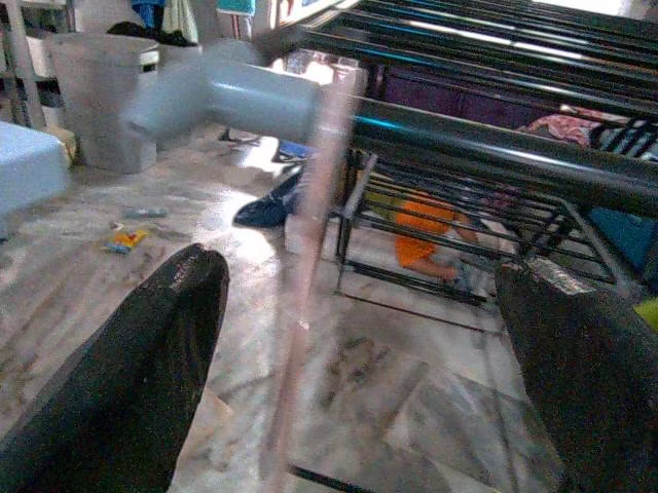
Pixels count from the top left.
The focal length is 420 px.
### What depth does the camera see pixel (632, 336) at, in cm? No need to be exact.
It's roughly 6 centimetres from the lens.

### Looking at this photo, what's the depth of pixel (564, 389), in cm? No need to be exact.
Maybe 8 centimetres.

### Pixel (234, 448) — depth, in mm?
Depth: 859 millimetres.

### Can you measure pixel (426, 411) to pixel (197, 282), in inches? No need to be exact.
Around 41 inches.

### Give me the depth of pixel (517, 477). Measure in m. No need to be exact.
Roughly 0.89 metres from the viewpoint.

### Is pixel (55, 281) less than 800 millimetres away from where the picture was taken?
no

